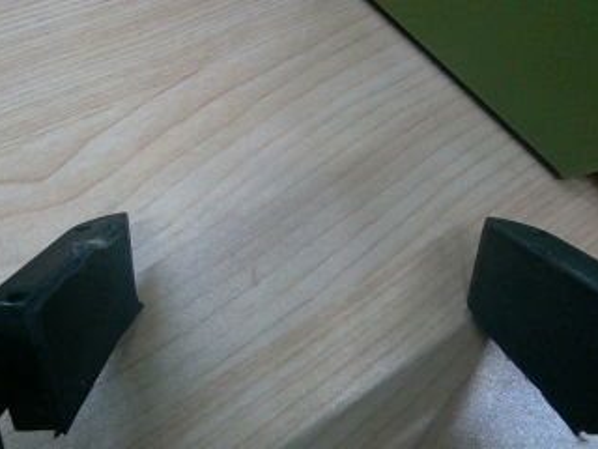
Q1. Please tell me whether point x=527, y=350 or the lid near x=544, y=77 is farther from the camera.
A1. the lid near x=544, y=77

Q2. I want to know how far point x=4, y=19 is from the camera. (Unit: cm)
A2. about 16.0 cm

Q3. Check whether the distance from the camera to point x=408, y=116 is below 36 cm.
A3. yes

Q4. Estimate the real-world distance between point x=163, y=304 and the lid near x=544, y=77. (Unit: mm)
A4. about 146 mm

